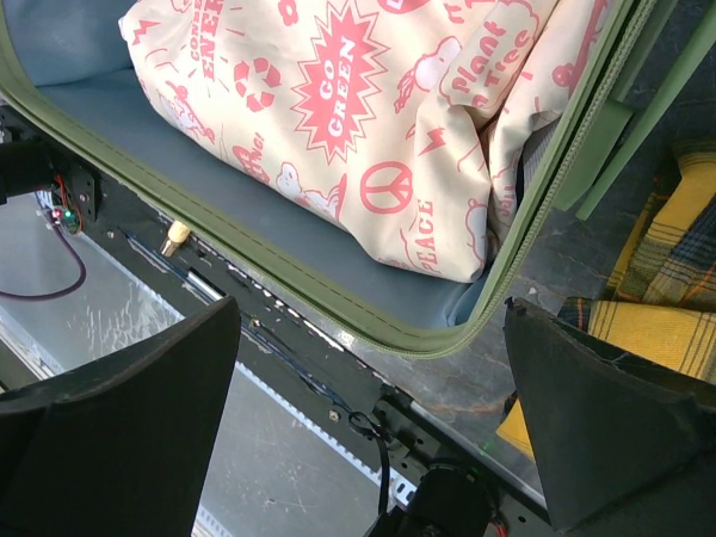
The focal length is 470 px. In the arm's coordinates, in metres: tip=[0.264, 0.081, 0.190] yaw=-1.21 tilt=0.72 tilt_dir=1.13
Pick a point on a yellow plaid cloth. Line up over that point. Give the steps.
Yellow plaid cloth: at (698, 310)
Where the gripper would land: (472, 222)
Error right in the picture ≈ 0.105 m
Error up in the picture ≈ -0.046 m
Picture right, in the arm's axes = (cos(yaw), sin(yaw)) = (cos(-1.21), sin(-1.21)) = (0.353, -0.936)
Picture up, in the arm's axes = (-sin(yaw), cos(yaw)) = (0.936, 0.353)
Move = error right * picture right + error up * picture up = 0.105 * (0.353, -0.936) + (-0.046) * (0.936, 0.353) = (-0.006, -0.115) m
Goal = tip + move = (0.264, 0.081) + (-0.006, -0.115) = (0.258, -0.034) m
Length of the move = sqrt((-0.006)^2 + (-0.115)^2) = 0.115 m
Lined up before moving (within 0.02 m)? 0.115 >= 0.02, so no
